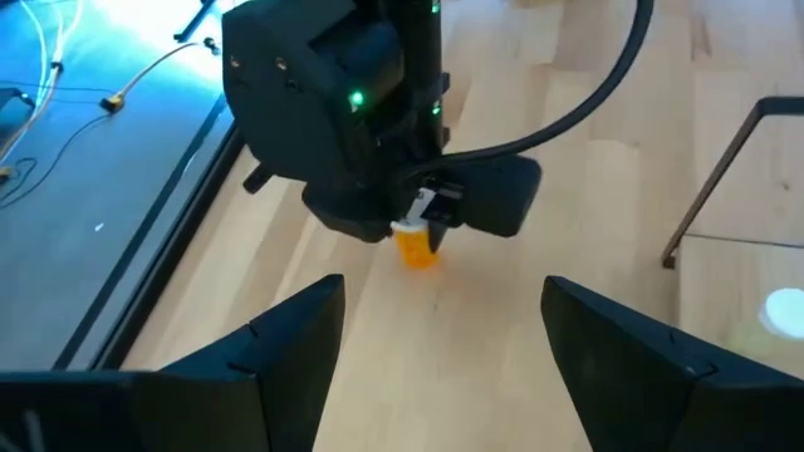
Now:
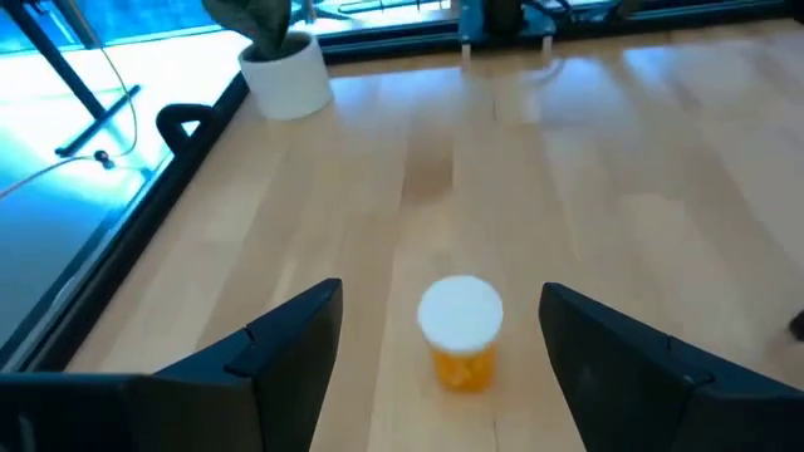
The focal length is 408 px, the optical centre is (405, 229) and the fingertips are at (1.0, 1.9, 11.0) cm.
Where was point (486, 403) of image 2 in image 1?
[433, 280]
